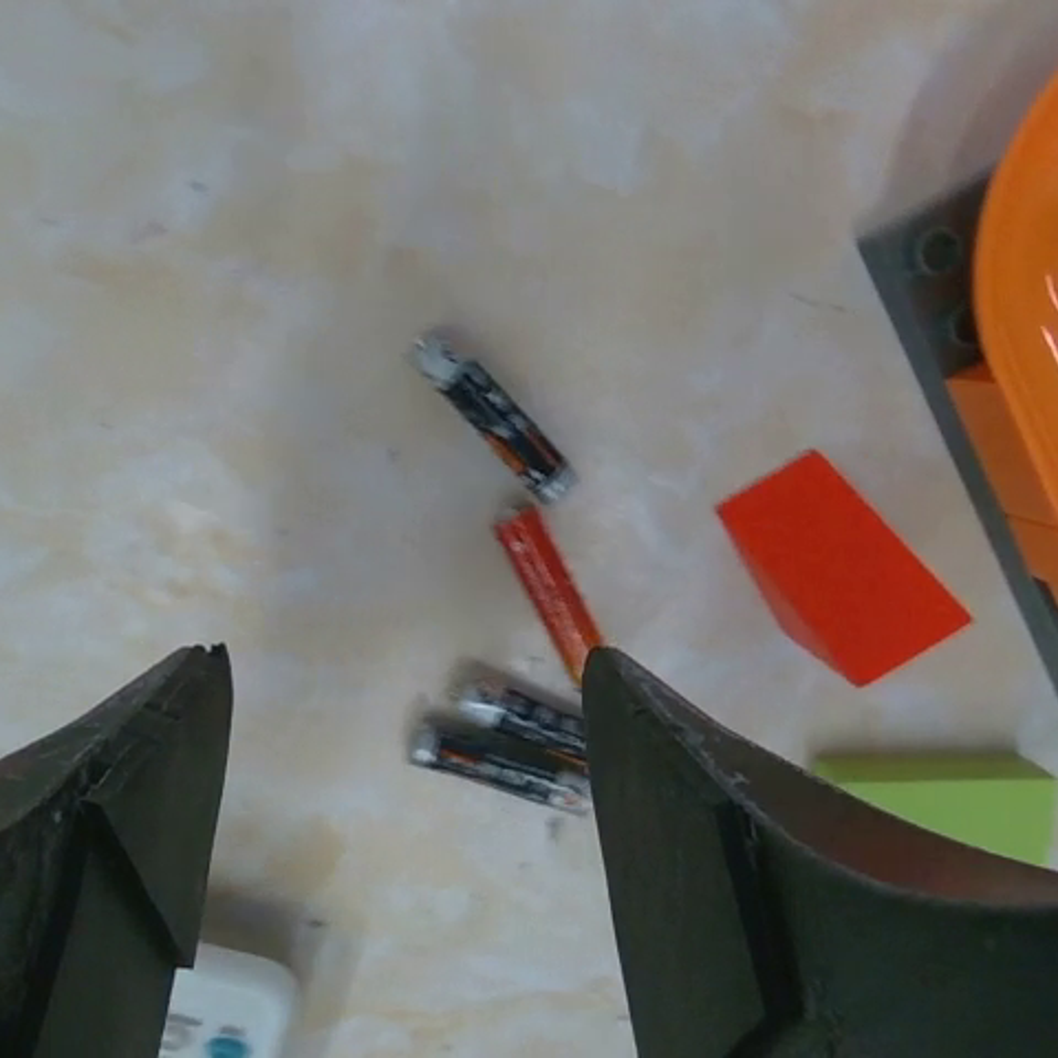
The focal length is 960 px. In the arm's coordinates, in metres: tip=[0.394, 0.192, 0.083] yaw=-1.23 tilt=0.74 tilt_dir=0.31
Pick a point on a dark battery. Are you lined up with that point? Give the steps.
Dark battery: at (459, 375)
Going straight down, the gripper lands at: (394, 595)
Gap right in the picture ≈ 0.012 m
Gap up in the picture ≈ 0.047 m
Picture right, in the arm's axes = (cos(yaw), sin(yaw)) = (cos(-1.23), sin(-1.23)) = (0.334, -0.942)
Picture up, in the arm's axes = (-sin(yaw), cos(yaw)) = (0.942, 0.334)
Move = gap right × picture right + gap up × picture up = 0.012 × (0.334, -0.942) + 0.047 × (0.942, 0.334) = (0.048, 0.004) m
Goal = tip + move = (0.394, 0.192) + (0.048, 0.004) = (0.442, 0.196) m
Distance to move = √(0.048² + 0.004²) = 0.048 m
Lined up (within 0.02 m)? 0.048 ≥ 0.02, so no
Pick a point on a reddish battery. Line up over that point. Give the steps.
Reddish battery: at (523, 534)
Going straight down, the gripper lands at: (394, 595)
Gap right in the picture ≈ 0.026 m
Gap up in the picture ≈ 0.014 m
Picture right, in the arm's axes = (cos(yaw), sin(yaw)) = (cos(-1.23), sin(-1.23)) = (0.334, -0.942)
Picture up, in the arm's axes = (-sin(yaw), cos(yaw)) = (0.942, 0.334)
Move = gap right × picture right + gap up × picture up = 0.026 × (0.334, -0.942) + 0.014 × (0.942, 0.334) = (0.022, -0.020) m
Goal = tip + move = (0.394, 0.192) + (0.022, -0.020) = (0.416, 0.172) m
Distance to move = √(0.022² + (-0.020)²) = 0.030 m
Lined up before the move (within 0.02 m)? 0.030 ≥ 0.02, so no
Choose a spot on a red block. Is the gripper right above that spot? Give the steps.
Red block: at (860, 605)
Going straight down, the gripper lands at: (394, 595)
Gap right in the picture ≈ 0.091 m
Gap up in the picture ≈ 0.003 m
Picture right, in the arm's axes = (cos(yaw), sin(yaw)) = (cos(-1.23), sin(-1.23)) = (0.334, -0.942)
Picture up, in the arm's axes = (-sin(yaw), cos(yaw)) = (0.942, 0.334)
Move = gap right × picture right + gap up × picture up = 0.091 × (0.334, -0.942) + 0.003 × (0.942, 0.334) = (0.033, -0.085) m
Goal = tip + move = (0.394, 0.192) + (0.033, -0.085) = (0.427, 0.107) m
Distance to move = √(0.033² + (-0.085)²) = 0.091 m
Lined up (within 0.02 m)? 0.091 ≥ 0.02, so no
